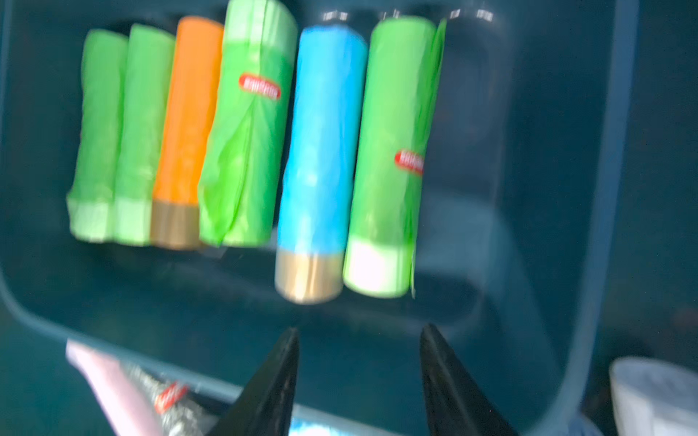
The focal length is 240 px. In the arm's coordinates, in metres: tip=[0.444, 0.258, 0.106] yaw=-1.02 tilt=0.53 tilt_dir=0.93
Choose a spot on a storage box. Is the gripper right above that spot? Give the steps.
Storage box: at (600, 181)
Going straight down, the gripper lands at: (373, 308)
Offset right in the picture ~ 0.089 m
Offset up in the picture ~ 0.060 m
Picture right, in the arm's axes = (cos(yaw), sin(yaw)) = (cos(-1.02), sin(-1.02)) = (0.523, -0.852)
Picture up, in the arm's axes = (-sin(yaw), cos(yaw)) = (0.852, 0.523)
Move = offset right * picture right + offset up * picture up = 0.089 * (0.523, -0.852) + 0.060 * (0.852, 0.523) = (0.098, -0.044) m
Goal = tip + move = (0.444, 0.258) + (0.098, -0.044) = (0.542, 0.214) m
Length of the move = sqrt(0.098**2 + (-0.044)**2) = 0.107 m
Lined up (within 0.02 m)? 0.107 >= 0.02, so no
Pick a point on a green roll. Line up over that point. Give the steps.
Green roll: at (389, 159)
Going straight down, the gripper lands at: (373, 308)
Offset right in the picture ~ 0.009 m
Offset up in the picture ~ 0.076 m
Picture right, in the arm's axes = (cos(yaw), sin(yaw)) = (cos(-1.02), sin(-1.02)) = (0.523, -0.852)
Picture up, in the arm's axes = (-sin(yaw), cos(yaw)) = (0.852, 0.523)
Move = offset right * picture right + offset up * picture up = 0.009 * (0.523, -0.852) + 0.076 * (0.852, 0.523) = (0.069, 0.032) m
Goal = tip + move = (0.444, 0.258) + (0.069, 0.032) = (0.513, 0.290) m
Length of the move = sqrt(0.069**2 + 0.032**2) = 0.076 m
Already lined up (within 0.02 m)? 0.076 >= 0.02, so no
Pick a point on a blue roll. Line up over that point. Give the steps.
Blue roll: at (321, 151)
Going straight down, the gripper lands at: (373, 308)
Offset right in the picture ~ -0.028 m
Offset up in the picture ~ 0.082 m
Picture right, in the arm's axes = (cos(yaw), sin(yaw)) = (cos(-1.02), sin(-1.02)) = (0.523, -0.852)
Picture up, in the arm's axes = (-sin(yaw), cos(yaw)) = (0.852, 0.523)
Move = offset right * picture right + offset up * picture up = -0.028 * (0.523, -0.852) + 0.082 * (0.852, 0.523) = (0.055, 0.067) m
Goal = tip + move = (0.444, 0.258) + (0.055, 0.067) = (0.499, 0.325) m
Length of the move = sqrt(0.055**2 + 0.067**2) = 0.087 m
Already lined up (within 0.02 m)? 0.087 >= 0.02, so no
